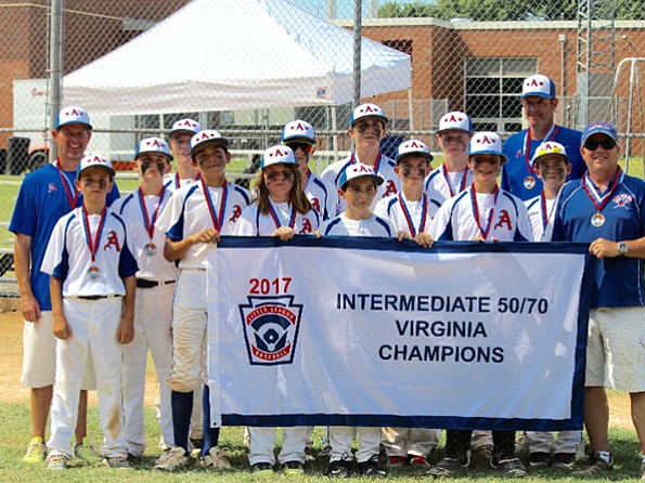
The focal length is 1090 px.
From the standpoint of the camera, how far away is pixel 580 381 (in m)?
7.16

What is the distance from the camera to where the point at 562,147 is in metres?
7.22

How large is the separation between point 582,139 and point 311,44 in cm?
821

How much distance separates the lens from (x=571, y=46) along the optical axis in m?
35.8

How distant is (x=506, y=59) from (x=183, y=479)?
3293cm

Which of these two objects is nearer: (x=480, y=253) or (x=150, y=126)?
(x=480, y=253)

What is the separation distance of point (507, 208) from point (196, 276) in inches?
82.2

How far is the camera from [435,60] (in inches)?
1499

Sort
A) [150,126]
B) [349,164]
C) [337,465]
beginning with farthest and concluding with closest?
[150,126] → [349,164] → [337,465]

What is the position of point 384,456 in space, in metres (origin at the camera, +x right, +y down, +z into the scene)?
(0.43, 1.50, 7.62)

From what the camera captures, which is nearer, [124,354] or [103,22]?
[124,354]

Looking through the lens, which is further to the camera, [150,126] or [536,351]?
[150,126]

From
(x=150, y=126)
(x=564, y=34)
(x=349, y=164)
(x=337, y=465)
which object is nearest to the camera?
(x=337, y=465)

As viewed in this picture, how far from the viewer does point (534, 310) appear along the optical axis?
7.19 metres

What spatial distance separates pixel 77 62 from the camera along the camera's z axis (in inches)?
1373

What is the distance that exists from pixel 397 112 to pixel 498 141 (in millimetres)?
27559

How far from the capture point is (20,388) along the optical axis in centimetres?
999

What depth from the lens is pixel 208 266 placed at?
713cm

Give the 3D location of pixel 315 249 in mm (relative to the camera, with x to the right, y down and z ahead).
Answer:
(-43, 53, 7160)

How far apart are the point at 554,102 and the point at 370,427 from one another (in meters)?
2.66

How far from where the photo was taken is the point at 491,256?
282 inches

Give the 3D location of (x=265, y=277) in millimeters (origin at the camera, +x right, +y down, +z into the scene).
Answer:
(-377, 238, 7178)

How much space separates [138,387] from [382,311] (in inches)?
69.9
